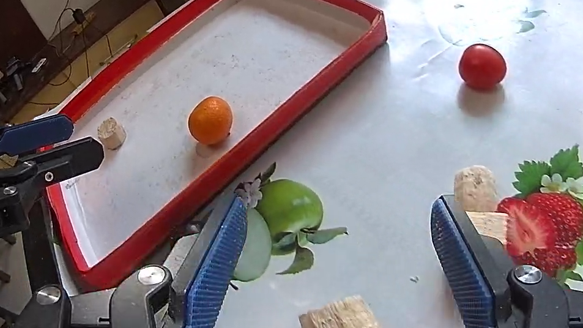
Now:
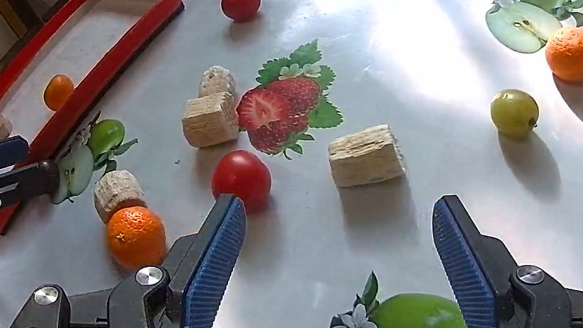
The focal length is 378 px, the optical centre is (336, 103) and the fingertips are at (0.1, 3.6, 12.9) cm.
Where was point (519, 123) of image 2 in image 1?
out of view
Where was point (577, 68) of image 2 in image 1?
out of view
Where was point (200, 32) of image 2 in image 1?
[420, 89]
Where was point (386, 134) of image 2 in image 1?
out of view
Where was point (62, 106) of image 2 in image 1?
[227, 152]
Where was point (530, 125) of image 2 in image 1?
out of view
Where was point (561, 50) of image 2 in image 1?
out of view
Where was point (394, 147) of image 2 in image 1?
out of view
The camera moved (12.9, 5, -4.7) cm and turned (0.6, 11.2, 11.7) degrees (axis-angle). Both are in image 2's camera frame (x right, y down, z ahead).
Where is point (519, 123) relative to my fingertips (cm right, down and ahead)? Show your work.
Match in image 1: out of view, so can't triangulate
Estimated depth ≈ 18.2 cm
Right of the camera ≈ 9.6 cm
Down from the camera ≈ 1.0 cm
From the fingertips = (right, down, depth) - fingertips = (9.6, 1.0, 18.2) - (0.1, 3.6, 12.9) = (9.5, -2.6, 5.3) cm
Between the fingers? no
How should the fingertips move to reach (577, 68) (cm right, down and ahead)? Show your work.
Match in image 1: out of view, so can't triangulate
Estimated depth ≈ 19.3 cm
Right of the camera ≈ 14.5 cm
Down from the camera ≈ -2.1 cm
From the fingertips = (right, down, depth) - fingertips = (14.5, -2.1, 19.3) - (0.1, 3.6, 12.9) = (14.4, -5.7, 6.4) cm
Between the fingers? no
